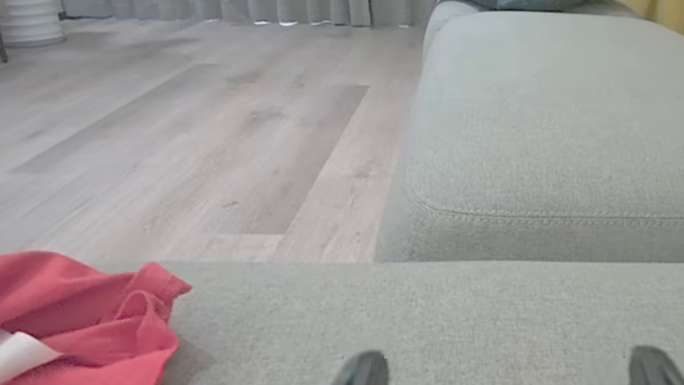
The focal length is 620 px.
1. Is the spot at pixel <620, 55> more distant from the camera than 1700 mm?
No
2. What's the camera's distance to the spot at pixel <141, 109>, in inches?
Around 86.2 in
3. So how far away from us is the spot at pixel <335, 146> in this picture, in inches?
Around 70.2 in
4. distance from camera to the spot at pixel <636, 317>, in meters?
Around 0.280 m
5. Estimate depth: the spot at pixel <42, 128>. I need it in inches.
Around 80.0 in
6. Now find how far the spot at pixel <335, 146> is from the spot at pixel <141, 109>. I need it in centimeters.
Around 72.6 cm
